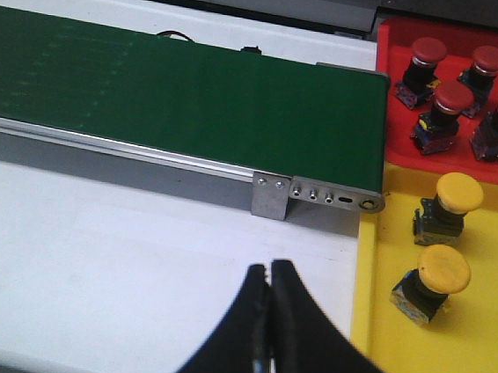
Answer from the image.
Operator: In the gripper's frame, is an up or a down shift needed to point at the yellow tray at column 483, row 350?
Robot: down
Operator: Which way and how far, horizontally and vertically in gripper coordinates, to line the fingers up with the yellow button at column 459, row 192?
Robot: 15.5 centimeters to the right, 6.7 centimeters down
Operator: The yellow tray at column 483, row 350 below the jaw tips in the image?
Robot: yes
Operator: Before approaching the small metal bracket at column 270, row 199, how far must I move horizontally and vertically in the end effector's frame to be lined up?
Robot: 0.1 centimeters to the left, 8.7 centimeters down
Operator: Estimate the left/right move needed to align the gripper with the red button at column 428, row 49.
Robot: 16.8 centimeters to the right
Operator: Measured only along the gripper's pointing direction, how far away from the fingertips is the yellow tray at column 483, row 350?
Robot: approximately 19.1 centimeters
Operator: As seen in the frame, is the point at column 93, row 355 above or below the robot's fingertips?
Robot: below
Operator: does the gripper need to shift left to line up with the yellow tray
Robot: no
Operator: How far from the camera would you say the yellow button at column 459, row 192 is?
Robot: approximately 36.1 centimeters
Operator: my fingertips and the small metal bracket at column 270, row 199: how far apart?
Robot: approximately 28.2 centimeters
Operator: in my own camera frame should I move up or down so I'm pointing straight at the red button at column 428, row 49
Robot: up
